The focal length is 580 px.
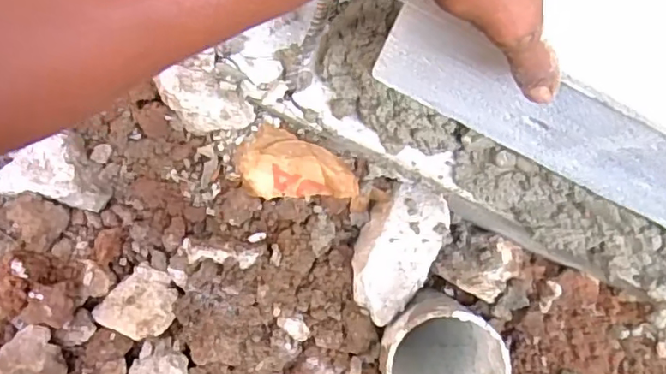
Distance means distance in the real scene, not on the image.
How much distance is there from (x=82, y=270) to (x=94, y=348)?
0.08m

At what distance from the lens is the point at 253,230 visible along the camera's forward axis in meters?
0.59

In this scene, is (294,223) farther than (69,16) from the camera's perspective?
Yes

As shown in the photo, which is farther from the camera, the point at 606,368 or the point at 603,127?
the point at 606,368

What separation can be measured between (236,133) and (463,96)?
9.18 inches

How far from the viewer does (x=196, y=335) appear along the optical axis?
0.57m

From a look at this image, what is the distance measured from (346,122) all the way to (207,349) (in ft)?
0.85

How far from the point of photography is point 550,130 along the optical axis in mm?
414

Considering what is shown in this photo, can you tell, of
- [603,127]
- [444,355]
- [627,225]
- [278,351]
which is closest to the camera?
[603,127]

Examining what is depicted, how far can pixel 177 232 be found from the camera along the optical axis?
57.8cm

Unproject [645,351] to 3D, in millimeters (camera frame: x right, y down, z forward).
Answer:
(320, 169, 623)

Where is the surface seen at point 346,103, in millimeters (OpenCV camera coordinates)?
(12, -76, 528)

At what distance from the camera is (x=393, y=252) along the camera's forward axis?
575mm

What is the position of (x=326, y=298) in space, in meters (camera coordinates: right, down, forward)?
(-0.007, 0.112, 0.587)

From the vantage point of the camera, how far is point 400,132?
52.0 cm

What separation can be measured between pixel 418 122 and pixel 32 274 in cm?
38.6

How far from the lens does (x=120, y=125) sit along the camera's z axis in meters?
0.57

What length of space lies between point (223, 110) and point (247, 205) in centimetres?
9.9

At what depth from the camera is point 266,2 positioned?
0.22 meters

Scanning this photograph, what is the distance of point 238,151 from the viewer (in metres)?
0.57

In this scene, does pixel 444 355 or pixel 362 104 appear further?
pixel 444 355

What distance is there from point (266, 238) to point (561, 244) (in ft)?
0.91

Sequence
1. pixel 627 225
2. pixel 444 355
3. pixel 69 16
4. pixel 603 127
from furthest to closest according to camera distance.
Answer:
pixel 444 355 > pixel 627 225 > pixel 603 127 > pixel 69 16
